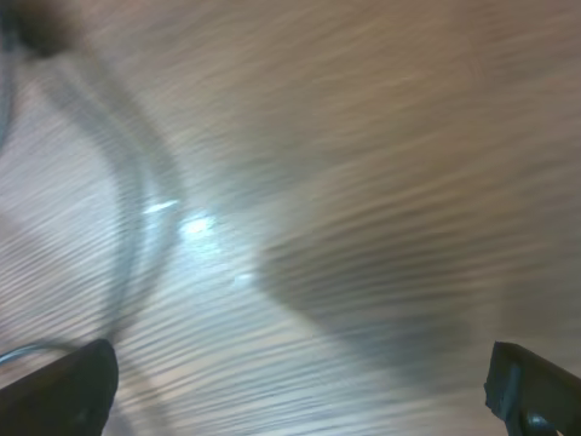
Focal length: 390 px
[request] Depth order question: does the spot at 291,81 come after the spot at 148,293 going away from the camera?
a. No b. Yes
[reply] a
[request] What distance is the spot at 289,194 from the camera at?
a. 57mm b. 117mm
[reply] b
[request] Give me the range from the camera to the spot at 190,58.
a. 121mm b. 75mm
[reply] a
[request] Am I right that the spot at 208,332 is closer to the camera than the spot at 484,360, or not?
a. Yes b. No
[reply] b
